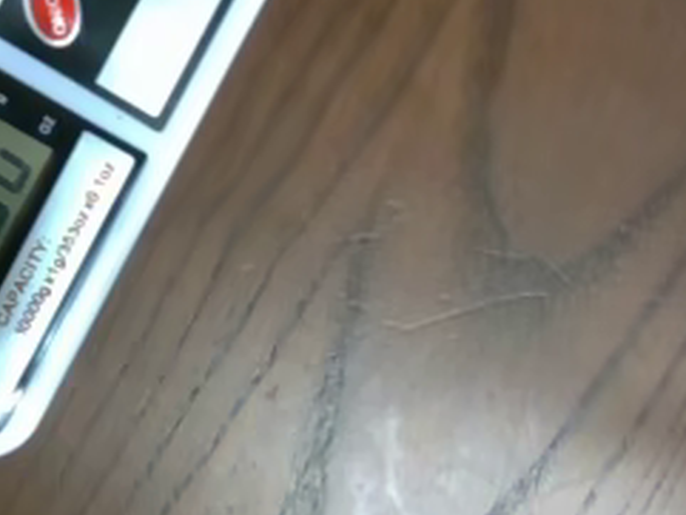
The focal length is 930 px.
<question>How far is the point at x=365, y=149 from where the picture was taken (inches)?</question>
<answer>8.8 in from the camera.</answer>
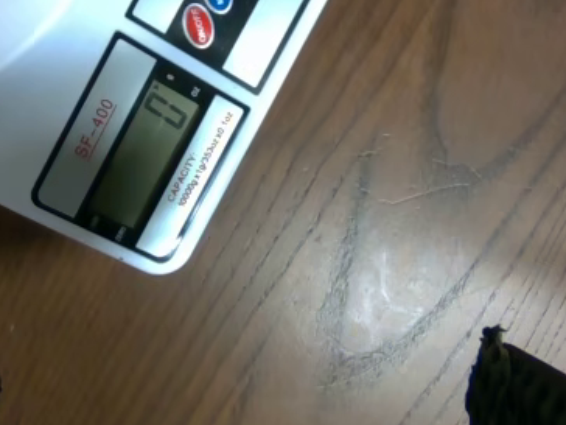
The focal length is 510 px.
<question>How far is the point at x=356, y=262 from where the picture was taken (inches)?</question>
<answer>8.8 in from the camera.</answer>
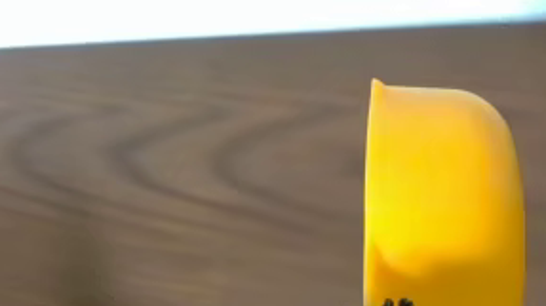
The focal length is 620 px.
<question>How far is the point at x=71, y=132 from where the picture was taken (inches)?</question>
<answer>20.6 in from the camera.</answer>
